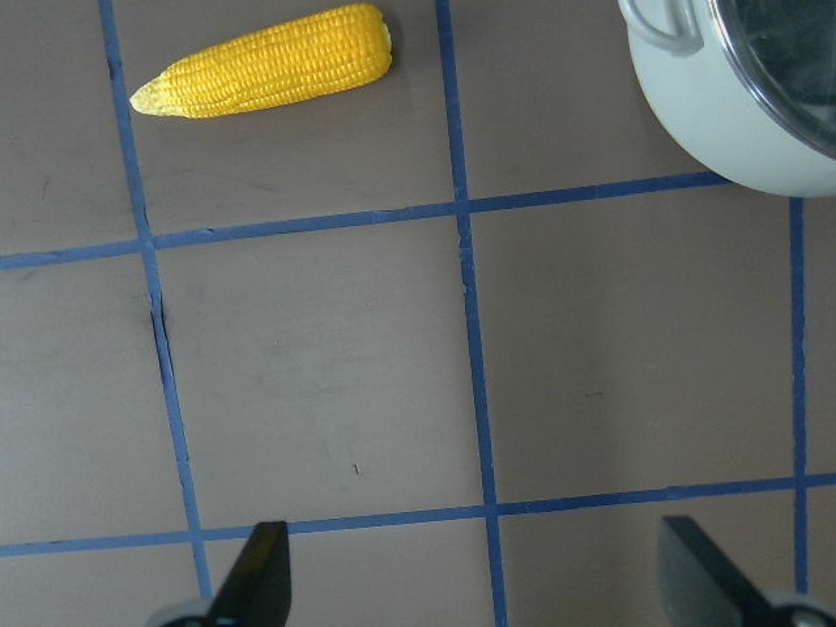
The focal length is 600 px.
Question: From where this photo was taken, how far away is the corn @ <268, 67>, in millimetres? Tell me briefly.
Answer: Depth: 394 millimetres.

Question: real length of the corn @ <268, 67>, in millimetres? Tell me briefly.
Answer: around 186 millimetres

